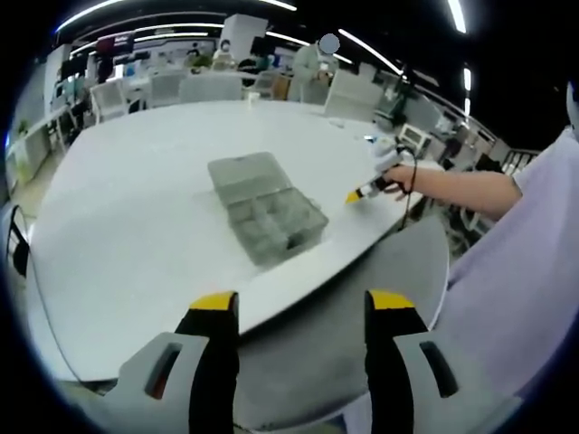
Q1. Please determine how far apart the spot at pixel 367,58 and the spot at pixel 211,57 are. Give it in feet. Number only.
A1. 13.9

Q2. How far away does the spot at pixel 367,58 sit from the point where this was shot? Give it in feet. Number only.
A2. 13.0

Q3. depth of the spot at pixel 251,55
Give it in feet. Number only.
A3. 9.4

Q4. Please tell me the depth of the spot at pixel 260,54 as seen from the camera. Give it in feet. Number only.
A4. 9.2

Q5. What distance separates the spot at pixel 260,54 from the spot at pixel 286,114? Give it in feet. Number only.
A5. 10.1

